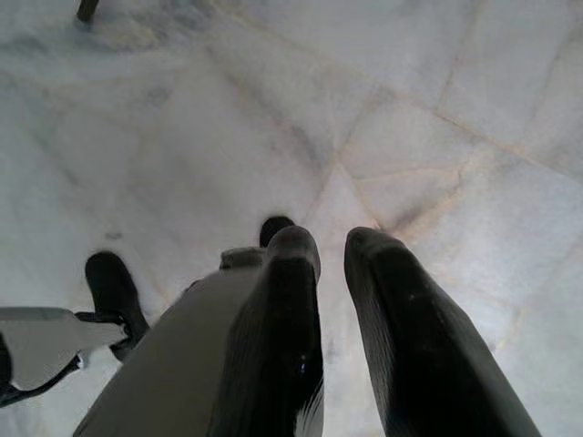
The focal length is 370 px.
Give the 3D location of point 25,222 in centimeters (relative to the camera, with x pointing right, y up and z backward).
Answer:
(-47.4, -1.4, -65.2)

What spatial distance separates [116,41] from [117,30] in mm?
19

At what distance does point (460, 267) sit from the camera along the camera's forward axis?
0.616 metres

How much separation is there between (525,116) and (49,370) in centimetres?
76.2

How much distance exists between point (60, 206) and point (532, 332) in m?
0.843

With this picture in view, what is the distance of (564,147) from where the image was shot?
60.6 centimetres

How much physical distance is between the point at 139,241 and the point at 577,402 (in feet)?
2.591

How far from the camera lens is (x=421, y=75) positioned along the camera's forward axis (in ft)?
2.011

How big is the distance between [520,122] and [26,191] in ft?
2.828

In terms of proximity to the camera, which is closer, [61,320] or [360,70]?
[61,320]

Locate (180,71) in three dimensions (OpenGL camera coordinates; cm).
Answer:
(-19.0, 24.7, -63.2)

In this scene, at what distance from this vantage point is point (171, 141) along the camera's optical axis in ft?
2.084

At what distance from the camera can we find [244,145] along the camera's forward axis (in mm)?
629

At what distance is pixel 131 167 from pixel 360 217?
0.405m

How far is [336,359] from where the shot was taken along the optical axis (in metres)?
0.623

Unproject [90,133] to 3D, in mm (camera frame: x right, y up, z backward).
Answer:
(-352, 143, -643)

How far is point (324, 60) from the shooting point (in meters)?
0.620

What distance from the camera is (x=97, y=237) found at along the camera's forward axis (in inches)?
25.36

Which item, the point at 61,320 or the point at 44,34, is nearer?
the point at 61,320

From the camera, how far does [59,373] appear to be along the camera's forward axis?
41.1 centimetres
